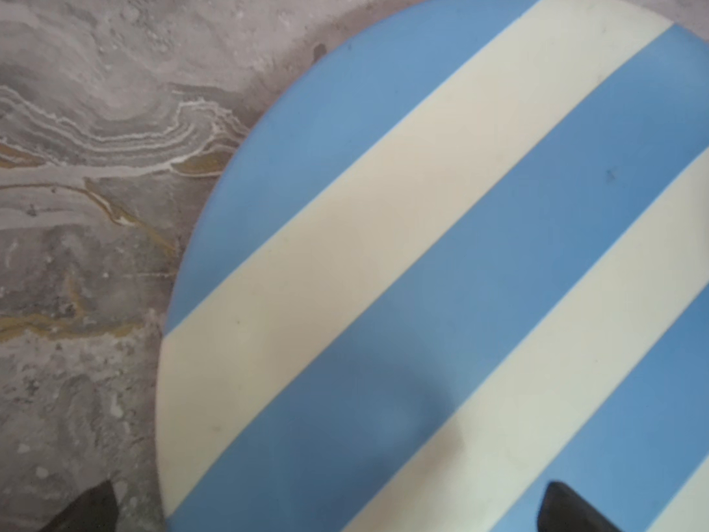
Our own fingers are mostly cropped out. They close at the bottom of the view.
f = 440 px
What is the current distance between the fingertips and the striped plate at <520, 268> (millimeters)? Return JSON.
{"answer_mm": 77}
